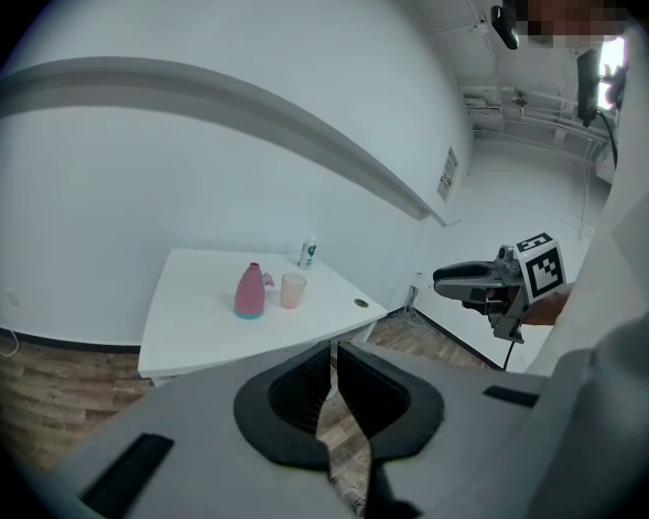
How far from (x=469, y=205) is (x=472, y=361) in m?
2.161

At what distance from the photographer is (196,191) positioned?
0.636 m

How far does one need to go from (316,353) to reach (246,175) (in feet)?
2.893

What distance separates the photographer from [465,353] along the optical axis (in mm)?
1641

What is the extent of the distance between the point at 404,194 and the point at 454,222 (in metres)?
1.217

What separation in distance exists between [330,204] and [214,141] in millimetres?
736

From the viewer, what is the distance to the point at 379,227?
4.720 ft

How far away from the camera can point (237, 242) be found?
0.838 meters

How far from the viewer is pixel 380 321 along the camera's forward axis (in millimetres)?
1994

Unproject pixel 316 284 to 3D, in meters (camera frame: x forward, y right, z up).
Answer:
(0.746, -0.035, -0.115)

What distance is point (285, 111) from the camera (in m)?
0.645

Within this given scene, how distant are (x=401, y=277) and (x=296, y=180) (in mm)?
1736

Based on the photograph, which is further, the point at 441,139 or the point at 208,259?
the point at 441,139

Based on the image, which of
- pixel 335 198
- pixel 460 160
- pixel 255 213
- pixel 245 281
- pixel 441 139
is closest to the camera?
pixel 245 281

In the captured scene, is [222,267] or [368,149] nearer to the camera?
[222,267]

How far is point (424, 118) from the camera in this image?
999mm

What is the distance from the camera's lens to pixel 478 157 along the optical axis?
1661 millimetres

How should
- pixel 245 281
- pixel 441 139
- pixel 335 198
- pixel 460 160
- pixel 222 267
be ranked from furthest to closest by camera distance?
pixel 460 160
pixel 441 139
pixel 335 198
pixel 222 267
pixel 245 281

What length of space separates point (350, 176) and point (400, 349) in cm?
174.3

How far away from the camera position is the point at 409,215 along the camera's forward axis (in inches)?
64.95

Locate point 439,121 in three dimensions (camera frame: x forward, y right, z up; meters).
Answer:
(1.106, 1.068, 1.333)

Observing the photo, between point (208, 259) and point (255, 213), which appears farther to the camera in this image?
point (255, 213)

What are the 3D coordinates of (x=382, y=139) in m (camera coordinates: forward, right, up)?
(0.883, 0.359, 0.767)
